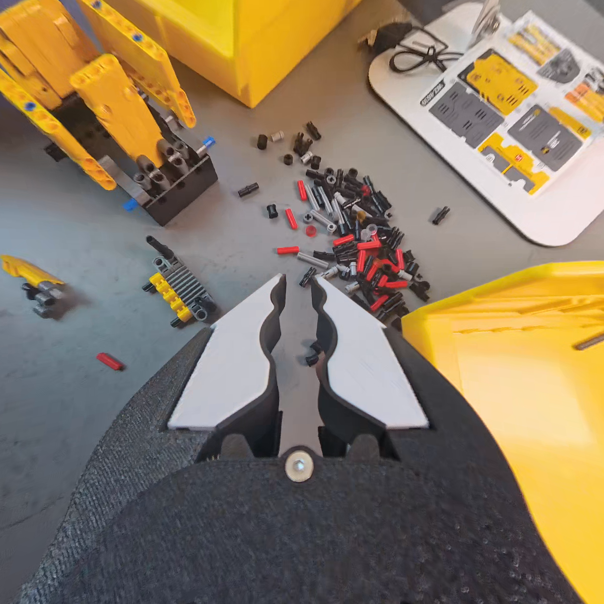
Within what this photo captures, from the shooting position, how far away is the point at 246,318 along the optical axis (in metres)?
0.099

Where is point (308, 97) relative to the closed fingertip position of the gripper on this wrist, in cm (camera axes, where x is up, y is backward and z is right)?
(16.3, -6.7, 0.5)

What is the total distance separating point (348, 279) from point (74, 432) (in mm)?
199

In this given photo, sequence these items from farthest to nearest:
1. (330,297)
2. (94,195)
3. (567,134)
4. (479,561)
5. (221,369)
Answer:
(567,134), (94,195), (330,297), (221,369), (479,561)

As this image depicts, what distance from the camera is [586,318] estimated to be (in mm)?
174

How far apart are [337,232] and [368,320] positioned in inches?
4.44

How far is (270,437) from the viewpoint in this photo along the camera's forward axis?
0.160 meters

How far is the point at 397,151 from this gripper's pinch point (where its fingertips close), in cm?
15.1

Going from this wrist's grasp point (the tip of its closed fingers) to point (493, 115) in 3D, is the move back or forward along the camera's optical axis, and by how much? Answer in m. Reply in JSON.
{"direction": "forward", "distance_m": 0.059}

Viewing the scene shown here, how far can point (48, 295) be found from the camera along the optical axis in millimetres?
158

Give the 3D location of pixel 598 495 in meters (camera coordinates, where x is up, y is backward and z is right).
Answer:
(-0.123, -0.161, 0.188)

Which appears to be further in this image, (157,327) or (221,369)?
(157,327)

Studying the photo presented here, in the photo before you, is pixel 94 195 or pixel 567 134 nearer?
pixel 94 195

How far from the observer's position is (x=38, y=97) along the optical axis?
0.157m

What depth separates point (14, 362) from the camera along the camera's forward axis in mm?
161

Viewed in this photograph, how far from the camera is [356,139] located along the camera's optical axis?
214 mm

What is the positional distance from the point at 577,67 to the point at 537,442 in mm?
341

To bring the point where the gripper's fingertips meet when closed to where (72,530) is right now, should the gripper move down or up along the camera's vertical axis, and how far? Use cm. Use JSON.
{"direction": "down", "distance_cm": 5.6}

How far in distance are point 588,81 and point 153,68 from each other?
0.372 m

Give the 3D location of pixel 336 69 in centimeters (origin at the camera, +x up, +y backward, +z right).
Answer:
(20.9, -22.8, 3.1)

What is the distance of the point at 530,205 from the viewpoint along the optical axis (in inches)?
8.03

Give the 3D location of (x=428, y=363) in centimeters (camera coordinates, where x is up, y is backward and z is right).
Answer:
(-2.0, -8.0, 4.0)

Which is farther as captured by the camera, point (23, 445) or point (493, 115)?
point (493, 115)

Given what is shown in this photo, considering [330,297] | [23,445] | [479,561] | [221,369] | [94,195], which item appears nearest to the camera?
[479,561]

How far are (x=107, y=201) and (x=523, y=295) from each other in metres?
0.259

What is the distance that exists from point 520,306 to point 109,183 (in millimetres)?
232

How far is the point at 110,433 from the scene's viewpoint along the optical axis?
0.062m
